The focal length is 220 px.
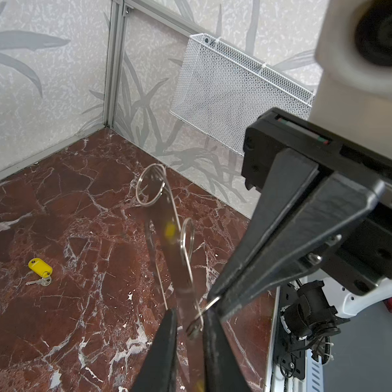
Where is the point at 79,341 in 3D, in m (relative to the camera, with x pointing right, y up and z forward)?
(-0.201, -0.234, 0.373)

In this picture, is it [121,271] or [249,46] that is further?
[249,46]

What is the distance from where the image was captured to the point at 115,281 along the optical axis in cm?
45.7

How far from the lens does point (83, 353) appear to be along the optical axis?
0.365 meters

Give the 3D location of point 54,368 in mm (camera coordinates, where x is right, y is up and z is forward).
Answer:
(-224, -254, 340)

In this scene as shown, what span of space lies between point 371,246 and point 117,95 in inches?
32.23

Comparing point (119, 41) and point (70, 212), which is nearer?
point (70, 212)

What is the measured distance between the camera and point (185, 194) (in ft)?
2.300

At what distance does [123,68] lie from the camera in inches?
27.57

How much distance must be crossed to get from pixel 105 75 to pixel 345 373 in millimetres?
1001

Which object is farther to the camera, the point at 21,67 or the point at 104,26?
the point at 104,26

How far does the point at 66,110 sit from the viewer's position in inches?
24.90

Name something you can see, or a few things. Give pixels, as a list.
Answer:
- small ring [211, 303]

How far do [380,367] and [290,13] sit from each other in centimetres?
82.0

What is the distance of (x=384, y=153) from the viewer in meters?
0.106

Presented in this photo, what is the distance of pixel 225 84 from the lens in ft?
1.866

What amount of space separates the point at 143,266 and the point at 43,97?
18.63 inches

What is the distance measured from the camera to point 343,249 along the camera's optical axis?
13.2 cm
